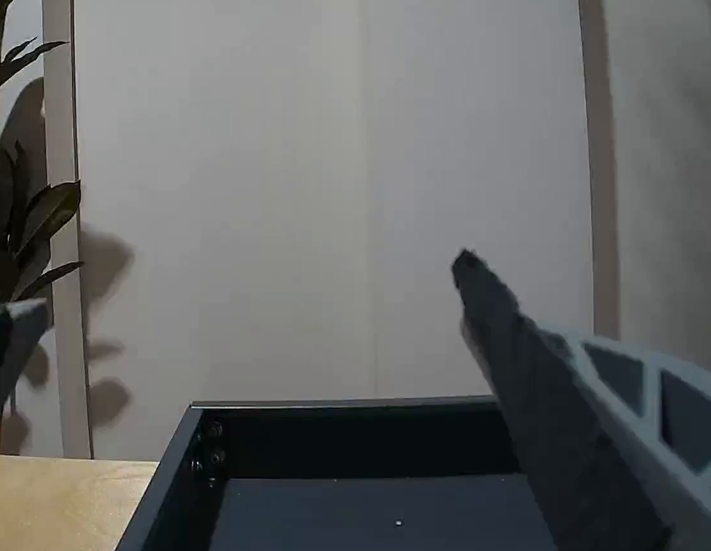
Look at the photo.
If you measured from the camera, how much farther would the surface at (85, 66) be than the surface at (431, 438) (feet)? Digits only. Answer: 3.5
Tell me the distance between the camera and the surface at (701, 110). Give it in feet. Digits only. Answer: 5.5
Camera-to-surface at (102, 318) range (feet)? Digits only. Answer: 5.5
Looking at this photo, what's the depth of the surface at (397, 346) (feet)? Digits only. Answer: 5.0
Tell me how far into the scene the surface at (212, 311) sits, measured from the camera. Give it in feet. Digits only. Answer: 5.5
